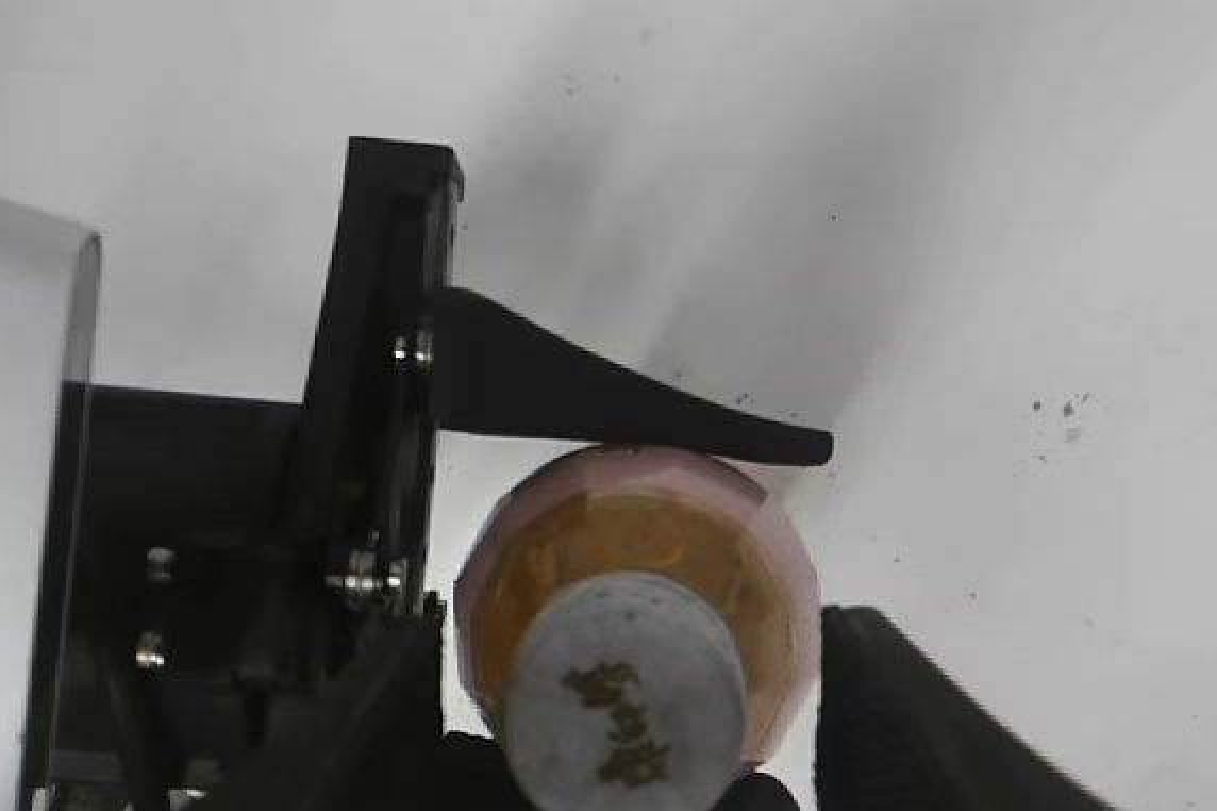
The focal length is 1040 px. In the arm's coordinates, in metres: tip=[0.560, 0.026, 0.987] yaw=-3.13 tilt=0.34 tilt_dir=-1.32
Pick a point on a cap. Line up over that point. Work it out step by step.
Cap: pixel (618, 733)
Spot straight below the gripper: (633, 691)
Error right in the picture ≈ -0.002 m
Error up in the picture ≈ -0.004 m
Picture right, in the arm's axes = (cos(yaw), sin(yaw)) = (cos(-3.13), sin(-3.13)) = (-1.000, -0.012)
Picture up, in the arm's axes = (-sin(yaw), cos(yaw)) = (0.012, -1.000)
Move = error right × picture right + error up × picture up = -0.002 × (-1.000, -0.012) + (-0.004) × (0.012, -1.000) = (0.002, 0.004) m
Target = tip + move = (0.560, 0.026) + (0.002, 0.004) = (0.562, 0.030) m
Length of the move = √(0.002² + 0.004²) = 0.004 m
Lined up to begin with (within 0.02 m)? 0.004 < 0.02, so yes
